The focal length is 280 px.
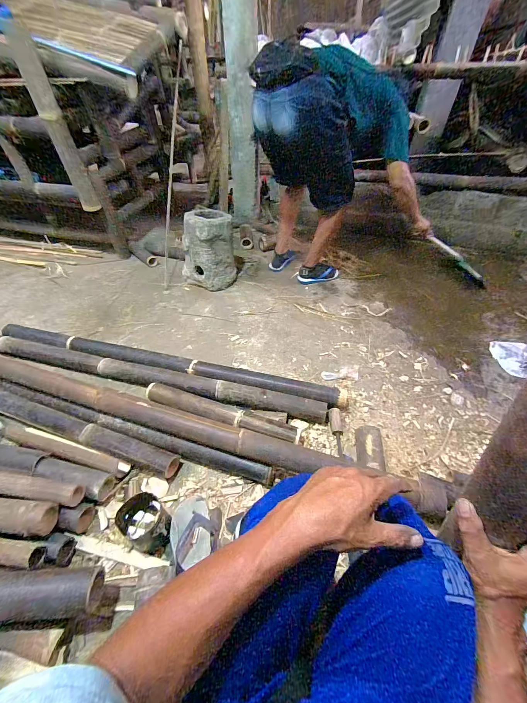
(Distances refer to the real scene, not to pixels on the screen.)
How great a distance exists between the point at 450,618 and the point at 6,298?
6.362ft

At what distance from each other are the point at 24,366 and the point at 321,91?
144.1 cm

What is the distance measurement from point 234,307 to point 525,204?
1551 millimetres

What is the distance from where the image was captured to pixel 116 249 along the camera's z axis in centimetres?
170.3

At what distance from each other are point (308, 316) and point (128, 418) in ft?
2.888

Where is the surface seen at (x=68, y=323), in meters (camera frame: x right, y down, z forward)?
(-0.918, -0.132, 1.344)

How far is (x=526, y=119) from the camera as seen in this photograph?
1.499 m

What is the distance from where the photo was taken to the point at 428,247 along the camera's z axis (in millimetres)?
1539

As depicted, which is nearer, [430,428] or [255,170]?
[430,428]

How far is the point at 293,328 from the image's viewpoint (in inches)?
51.35

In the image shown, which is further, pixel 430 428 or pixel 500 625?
pixel 430 428

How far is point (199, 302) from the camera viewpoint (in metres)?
1.489

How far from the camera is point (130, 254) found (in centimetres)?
173.0

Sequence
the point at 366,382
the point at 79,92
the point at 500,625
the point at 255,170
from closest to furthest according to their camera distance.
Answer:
the point at 500,625, the point at 366,382, the point at 79,92, the point at 255,170

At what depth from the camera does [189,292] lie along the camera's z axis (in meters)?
1.553

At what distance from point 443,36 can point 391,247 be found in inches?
50.83

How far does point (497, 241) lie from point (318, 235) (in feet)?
3.444

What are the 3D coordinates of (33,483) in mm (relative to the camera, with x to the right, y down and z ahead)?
(-593, 341, 733)

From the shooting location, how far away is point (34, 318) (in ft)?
4.414

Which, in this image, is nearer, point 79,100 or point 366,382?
point 366,382

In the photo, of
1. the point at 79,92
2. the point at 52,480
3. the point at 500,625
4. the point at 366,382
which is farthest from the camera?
the point at 79,92

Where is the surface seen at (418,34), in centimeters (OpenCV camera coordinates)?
(93.6, -191.5, 172.2)

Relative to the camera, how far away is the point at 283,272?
1.654m
